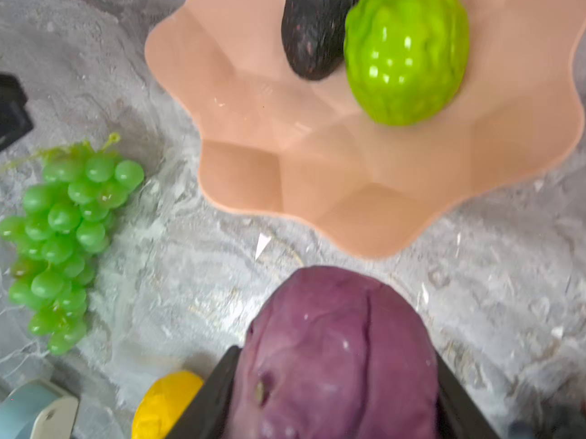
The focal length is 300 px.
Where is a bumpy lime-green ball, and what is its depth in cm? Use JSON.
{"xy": [406, 26], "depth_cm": 14.9}
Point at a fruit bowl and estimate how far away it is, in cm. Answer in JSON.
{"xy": [297, 158], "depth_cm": 20.8}
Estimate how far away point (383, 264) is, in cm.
21.6
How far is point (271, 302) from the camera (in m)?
0.076
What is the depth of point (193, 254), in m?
0.253
